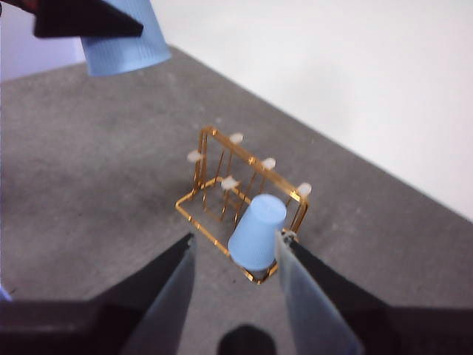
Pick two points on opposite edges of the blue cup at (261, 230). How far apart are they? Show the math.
True span ≈ 12.5 cm
Edges: (242, 266), (280, 199)
Span in pixels = √((280 - 242)² + (266 - 199)²) = 77 px
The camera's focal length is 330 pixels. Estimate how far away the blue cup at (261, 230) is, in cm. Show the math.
Depth = focal length · true span / span in pixels = 330 · 12.5 / 77 = 53.6 cm
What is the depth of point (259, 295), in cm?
55.3
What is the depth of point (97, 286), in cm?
51.1
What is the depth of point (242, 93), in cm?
99.1
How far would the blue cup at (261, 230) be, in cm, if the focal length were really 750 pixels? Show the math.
Depth = focal length · true span / span in pixels = 750 · 12.5 / 77 = 121.8 cm
